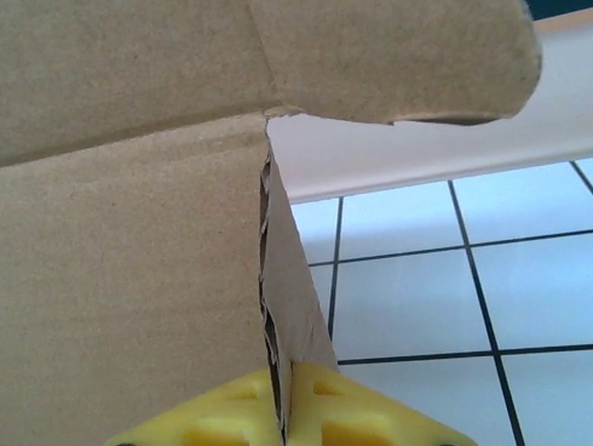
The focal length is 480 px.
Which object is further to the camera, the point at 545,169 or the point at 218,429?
the point at 545,169

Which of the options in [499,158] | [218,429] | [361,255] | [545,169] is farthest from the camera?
[499,158]

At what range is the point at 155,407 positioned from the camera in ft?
0.501

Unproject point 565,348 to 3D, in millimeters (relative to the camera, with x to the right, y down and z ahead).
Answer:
(149, 69, 270)

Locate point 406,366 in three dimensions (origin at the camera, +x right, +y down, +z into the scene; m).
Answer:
(0.065, 0.085, 0.287)

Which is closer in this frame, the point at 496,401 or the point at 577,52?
the point at 496,401

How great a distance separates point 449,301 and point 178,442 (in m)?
0.282

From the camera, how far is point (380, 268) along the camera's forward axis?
1.198 feet

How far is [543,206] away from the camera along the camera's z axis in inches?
14.78

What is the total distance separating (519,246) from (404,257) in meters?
0.080

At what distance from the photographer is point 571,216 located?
358 millimetres

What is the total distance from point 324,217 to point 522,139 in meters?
0.196

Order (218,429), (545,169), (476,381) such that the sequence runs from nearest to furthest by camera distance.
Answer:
(218,429) < (476,381) < (545,169)

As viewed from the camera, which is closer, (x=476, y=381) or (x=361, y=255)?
(x=476, y=381)

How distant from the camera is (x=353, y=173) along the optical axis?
488 millimetres

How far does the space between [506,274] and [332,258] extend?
0.422 feet

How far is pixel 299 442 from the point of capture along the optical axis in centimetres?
6.4

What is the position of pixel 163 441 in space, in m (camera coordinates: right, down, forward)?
(-0.018, 0.030, 0.065)

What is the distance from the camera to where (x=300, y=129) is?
473 millimetres

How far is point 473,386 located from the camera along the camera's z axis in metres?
0.266

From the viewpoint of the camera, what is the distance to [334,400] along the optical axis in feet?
0.252
